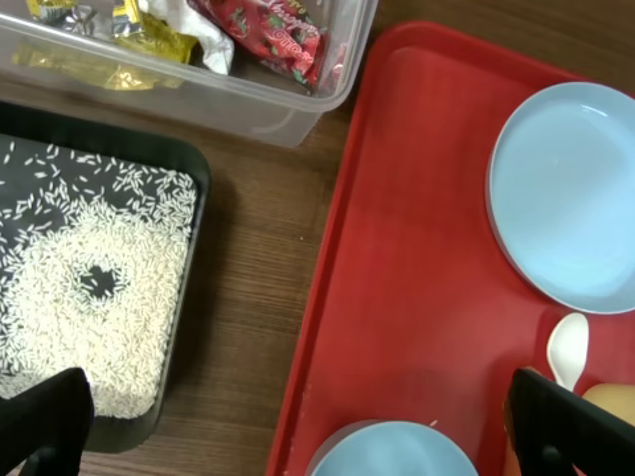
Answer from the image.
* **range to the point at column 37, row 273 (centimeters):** 26.8
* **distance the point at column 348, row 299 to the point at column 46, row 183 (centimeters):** 22.0
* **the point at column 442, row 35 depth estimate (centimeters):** 34.4
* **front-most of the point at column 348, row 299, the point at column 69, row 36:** point at column 69, row 36
